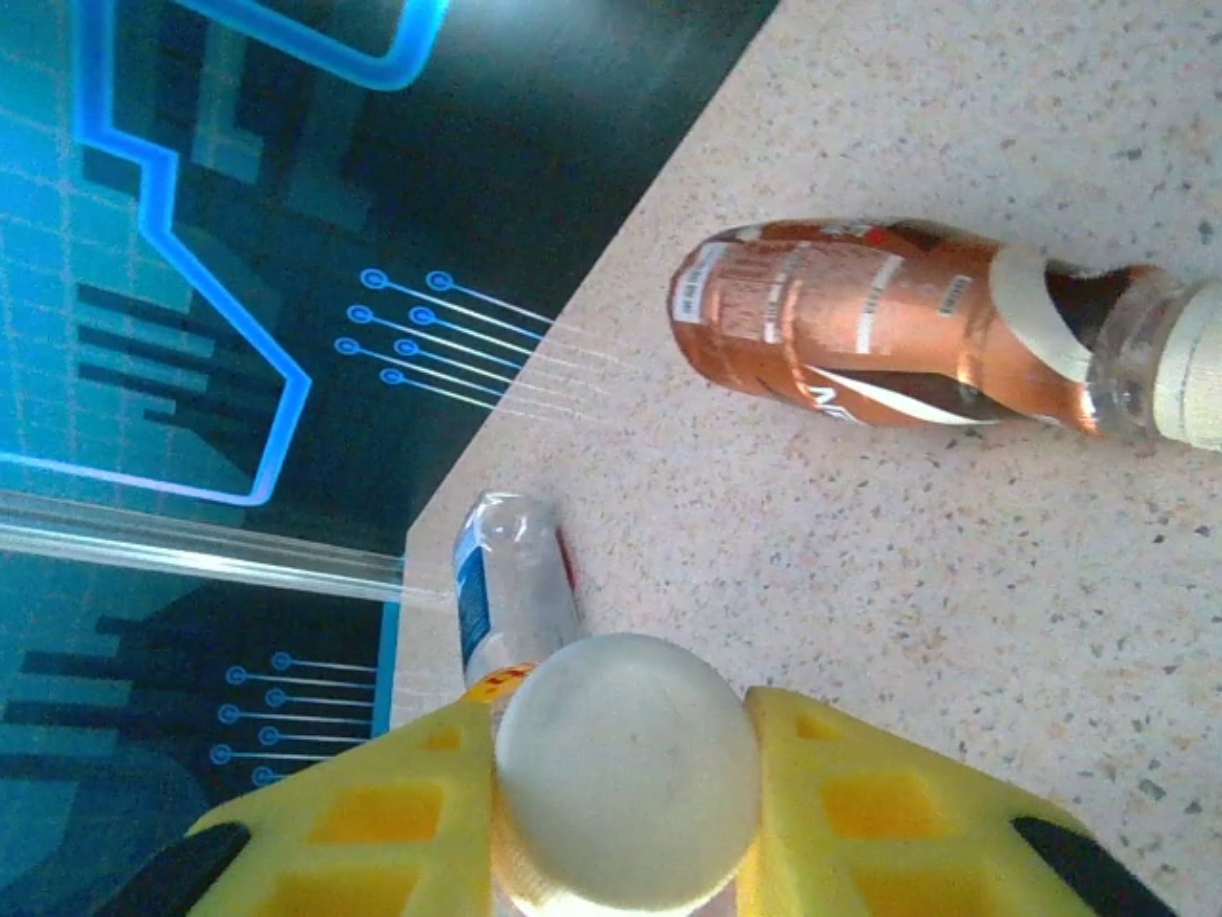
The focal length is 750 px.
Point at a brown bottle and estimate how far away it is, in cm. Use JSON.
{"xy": [898, 327], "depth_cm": 18.2}
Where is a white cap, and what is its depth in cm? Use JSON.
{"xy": [621, 765], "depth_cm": 7.8}
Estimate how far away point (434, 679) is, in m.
0.594
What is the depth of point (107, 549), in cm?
70.9
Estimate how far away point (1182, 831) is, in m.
0.149
